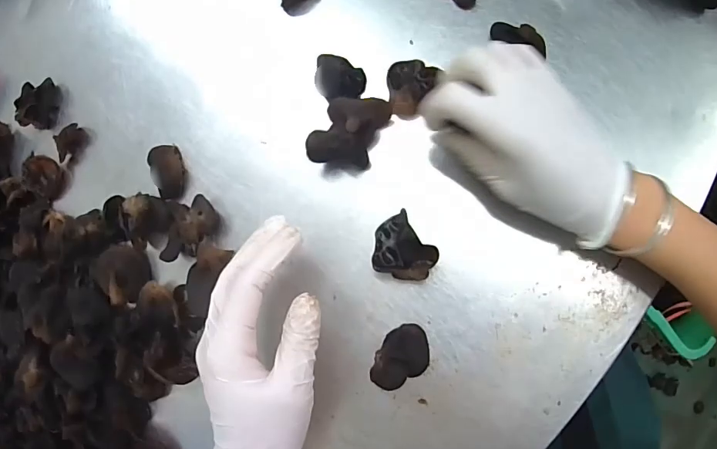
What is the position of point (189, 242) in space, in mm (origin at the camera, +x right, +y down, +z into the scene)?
(-115, 11, 310)

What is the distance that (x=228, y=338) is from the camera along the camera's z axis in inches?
9.12

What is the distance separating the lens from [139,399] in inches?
12.28

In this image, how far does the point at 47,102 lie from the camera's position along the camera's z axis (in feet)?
1.199

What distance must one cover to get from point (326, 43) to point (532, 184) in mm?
188

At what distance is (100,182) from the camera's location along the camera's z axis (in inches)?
13.92

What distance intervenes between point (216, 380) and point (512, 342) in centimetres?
18.7

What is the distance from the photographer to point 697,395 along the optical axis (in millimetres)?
964

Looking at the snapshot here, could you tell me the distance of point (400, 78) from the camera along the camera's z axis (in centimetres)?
31.6

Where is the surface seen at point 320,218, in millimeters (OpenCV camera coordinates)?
(-26, -4, 325)

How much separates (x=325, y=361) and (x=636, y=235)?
0.217 meters

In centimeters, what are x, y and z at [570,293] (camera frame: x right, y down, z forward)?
(14.2, 4.1, 29.0)

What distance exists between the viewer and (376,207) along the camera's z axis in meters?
0.320

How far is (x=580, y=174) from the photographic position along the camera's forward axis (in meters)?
0.242

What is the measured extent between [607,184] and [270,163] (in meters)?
0.225

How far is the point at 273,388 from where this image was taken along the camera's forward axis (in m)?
0.227
